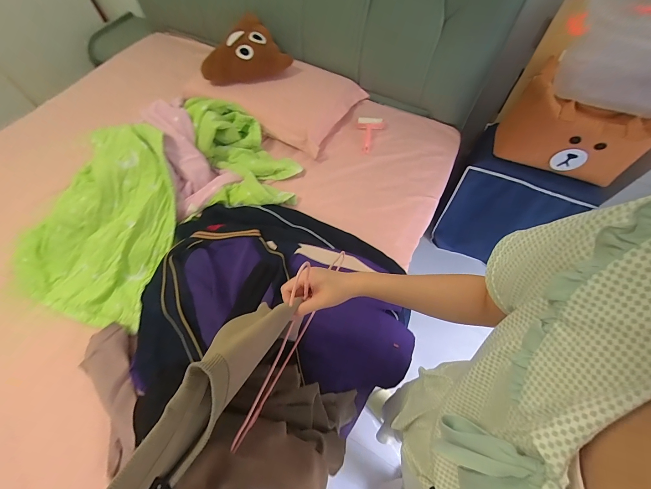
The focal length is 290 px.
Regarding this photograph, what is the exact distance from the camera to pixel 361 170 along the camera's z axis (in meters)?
1.09

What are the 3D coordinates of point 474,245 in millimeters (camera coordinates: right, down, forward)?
(742, 3, 1424)

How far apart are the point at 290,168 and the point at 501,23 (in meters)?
0.77

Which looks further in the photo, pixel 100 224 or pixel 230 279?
pixel 100 224

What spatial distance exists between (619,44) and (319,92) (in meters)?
0.93

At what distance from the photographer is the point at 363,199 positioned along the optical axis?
1.02 metres

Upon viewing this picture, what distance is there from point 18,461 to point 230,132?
117.3 centimetres

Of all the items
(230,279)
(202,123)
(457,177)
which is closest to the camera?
(230,279)

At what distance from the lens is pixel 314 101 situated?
1231 millimetres

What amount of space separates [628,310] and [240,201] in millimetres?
919

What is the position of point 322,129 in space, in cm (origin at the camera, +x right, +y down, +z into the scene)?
(-1.4, -52.8, 131.3)

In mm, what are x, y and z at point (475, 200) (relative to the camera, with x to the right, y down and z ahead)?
(639, -186, 1218)

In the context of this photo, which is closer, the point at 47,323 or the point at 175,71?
the point at 47,323

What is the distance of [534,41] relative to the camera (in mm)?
952

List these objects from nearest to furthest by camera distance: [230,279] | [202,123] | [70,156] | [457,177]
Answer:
[230,279] → [202,123] → [457,177] → [70,156]

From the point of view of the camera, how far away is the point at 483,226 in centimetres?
131.0

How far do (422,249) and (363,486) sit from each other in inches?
42.66

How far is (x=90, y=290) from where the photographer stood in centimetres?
84.2

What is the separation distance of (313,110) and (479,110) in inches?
27.16

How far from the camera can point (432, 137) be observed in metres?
1.16

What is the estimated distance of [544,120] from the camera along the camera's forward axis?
874mm

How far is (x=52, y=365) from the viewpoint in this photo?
3.119 ft

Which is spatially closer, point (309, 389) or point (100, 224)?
point (309, 389)
